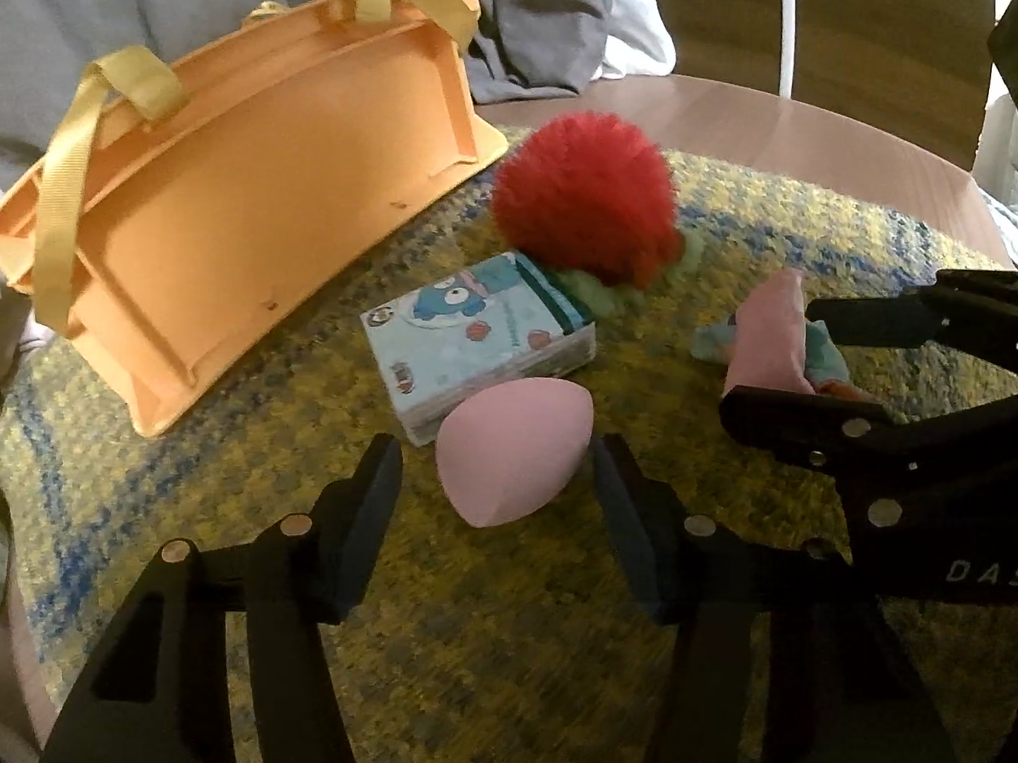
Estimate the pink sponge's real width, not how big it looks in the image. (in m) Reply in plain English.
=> About 0.045 meters, judging by the image.
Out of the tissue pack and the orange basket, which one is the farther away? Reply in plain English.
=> The orange basket, it's more distant.
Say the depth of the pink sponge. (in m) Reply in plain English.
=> It's about 0.106 meters away.
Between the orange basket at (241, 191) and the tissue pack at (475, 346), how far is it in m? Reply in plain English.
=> Close to 0.130 meters.
